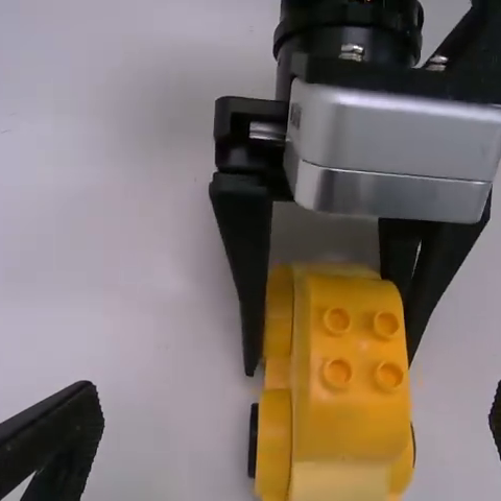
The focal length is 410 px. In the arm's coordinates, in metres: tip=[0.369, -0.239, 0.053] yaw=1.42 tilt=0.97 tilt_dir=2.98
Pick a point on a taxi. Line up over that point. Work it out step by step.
Taxi: at (350, 364)
Spot straight below the gripper: (295, 422)
Error right in the picture: about 0.018 m
Error up in the picture: about 0.017 m
Picture right, in the arm's axes = (cos(yaw), sin(yaw)) = (cos(1.42), sin(1.42)) = (0.150, 0.989)
Picture up, in the arm's axes = (-sin(yaw), cos(yaw)) = (-0.989, 0.150)
Move = error right * picture right + error up * picture up = 0.018 * (0.150, 0.989) + 0.017 * (-0.989, 0.150) = (-0.014, 0.020) m
Target = tip + move = (0.369, -0.239) + (-0.014, 0.020) = (0.355, -0.219) m
Distance to move = sqrt((-0.014)^2 + 0.020^2) = 0.024 m
Lined up to begin with (within 0.02 m)? 0.024 >= 0.02, so no
